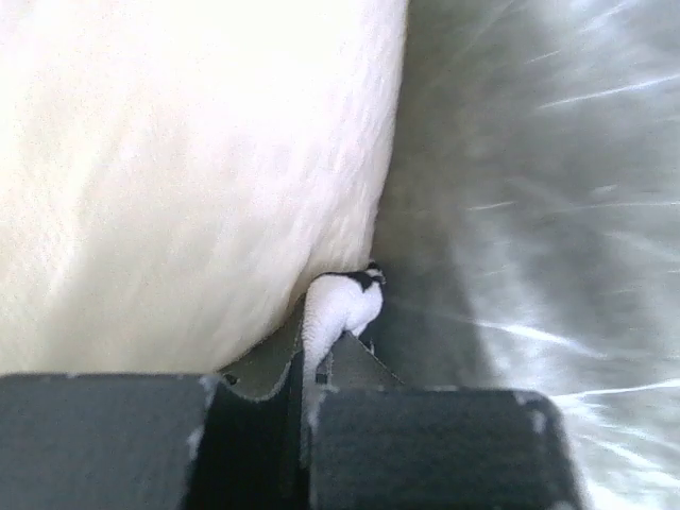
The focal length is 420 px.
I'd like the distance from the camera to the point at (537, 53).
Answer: about 211 millimeters
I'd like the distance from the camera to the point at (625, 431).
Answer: about 206 millimeters
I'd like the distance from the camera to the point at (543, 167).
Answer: about 218 millimeters
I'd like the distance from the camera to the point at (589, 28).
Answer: about 189 millimeters
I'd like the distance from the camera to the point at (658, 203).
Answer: about 178 millimeters
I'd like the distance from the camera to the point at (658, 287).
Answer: about 184 millimeters
